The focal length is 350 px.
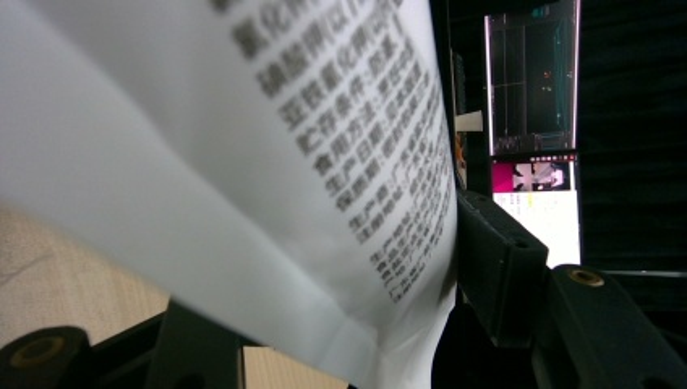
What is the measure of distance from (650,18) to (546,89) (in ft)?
1.805

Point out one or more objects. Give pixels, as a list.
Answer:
- printed bag (243, 162)

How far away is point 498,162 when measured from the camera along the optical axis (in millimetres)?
1923

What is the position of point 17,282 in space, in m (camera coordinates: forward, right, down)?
(0.128, -0.120, 0.032)

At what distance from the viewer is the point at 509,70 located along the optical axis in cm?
171.2

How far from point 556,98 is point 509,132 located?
256mm

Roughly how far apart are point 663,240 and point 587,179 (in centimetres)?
50.2

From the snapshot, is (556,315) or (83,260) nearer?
(556,315)

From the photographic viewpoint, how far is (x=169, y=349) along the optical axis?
5.3 cm

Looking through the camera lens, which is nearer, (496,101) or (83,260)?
(83,260)

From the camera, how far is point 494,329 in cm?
7.9

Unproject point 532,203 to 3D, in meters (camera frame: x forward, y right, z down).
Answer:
(1.930, 1.048, 0.044)

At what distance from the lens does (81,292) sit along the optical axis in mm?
149

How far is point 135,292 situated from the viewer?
0.566ft

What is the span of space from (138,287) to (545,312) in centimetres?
17.8

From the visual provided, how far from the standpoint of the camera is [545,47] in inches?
64.81

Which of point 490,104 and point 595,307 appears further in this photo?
point 490,104

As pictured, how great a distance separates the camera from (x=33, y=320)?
13.3 centimetres
